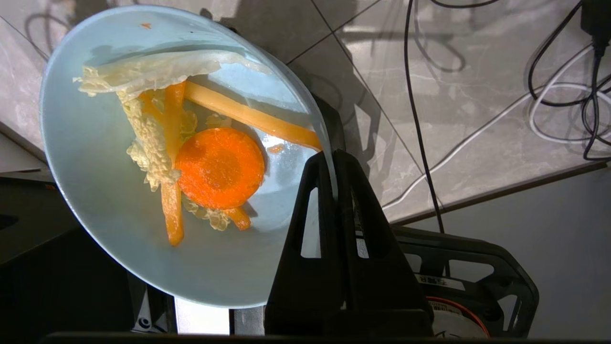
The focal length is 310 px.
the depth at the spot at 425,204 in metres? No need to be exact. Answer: ~0.82 m
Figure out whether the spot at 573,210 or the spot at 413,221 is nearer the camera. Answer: the spot at 573,210
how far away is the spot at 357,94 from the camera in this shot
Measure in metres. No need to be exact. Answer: ~0.66 m
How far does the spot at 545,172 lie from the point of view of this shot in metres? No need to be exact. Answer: ~0.70 m
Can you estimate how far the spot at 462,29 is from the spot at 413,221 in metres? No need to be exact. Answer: ~0.48 m
